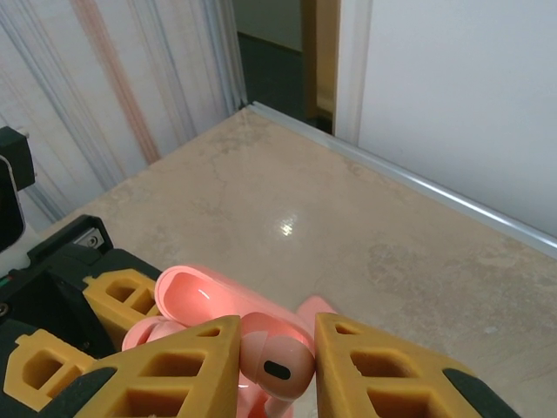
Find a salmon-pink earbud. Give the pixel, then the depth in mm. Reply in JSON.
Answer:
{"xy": [275, 364], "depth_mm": 93}

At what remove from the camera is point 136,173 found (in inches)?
26.86

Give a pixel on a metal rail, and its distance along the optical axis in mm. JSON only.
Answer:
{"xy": [416, 182], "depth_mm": 595}

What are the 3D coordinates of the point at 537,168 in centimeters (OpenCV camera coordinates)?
(39.8, -5.9, 51.8)

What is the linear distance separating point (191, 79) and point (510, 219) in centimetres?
66.2

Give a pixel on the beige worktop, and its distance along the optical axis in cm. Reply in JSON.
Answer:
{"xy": [348, 226], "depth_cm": 54.4}

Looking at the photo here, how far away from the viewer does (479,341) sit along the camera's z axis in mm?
408

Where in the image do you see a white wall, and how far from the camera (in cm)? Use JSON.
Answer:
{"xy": [452, 87], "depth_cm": 53.8}

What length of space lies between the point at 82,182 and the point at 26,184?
62.3 centimetres

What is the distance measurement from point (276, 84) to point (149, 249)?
7.274 feet

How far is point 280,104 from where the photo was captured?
234.2cm

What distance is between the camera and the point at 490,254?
48.6cm

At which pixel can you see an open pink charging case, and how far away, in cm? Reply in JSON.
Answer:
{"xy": [198, 298], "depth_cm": 12.0}

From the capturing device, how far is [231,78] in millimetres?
795

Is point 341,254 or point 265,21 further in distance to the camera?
point 265,21

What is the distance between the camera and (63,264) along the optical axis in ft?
0.474

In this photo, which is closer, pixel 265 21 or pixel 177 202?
pixel 177 202

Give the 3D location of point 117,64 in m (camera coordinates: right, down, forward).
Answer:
(-0.292, -0.261, 0.622)

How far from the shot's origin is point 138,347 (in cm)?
7.2

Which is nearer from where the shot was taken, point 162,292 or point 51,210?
point 162,292

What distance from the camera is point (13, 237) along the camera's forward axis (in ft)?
0.407

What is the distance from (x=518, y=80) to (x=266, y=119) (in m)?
0.468

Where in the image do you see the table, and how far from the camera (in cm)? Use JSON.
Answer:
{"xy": [285, 228], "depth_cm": 55.3}
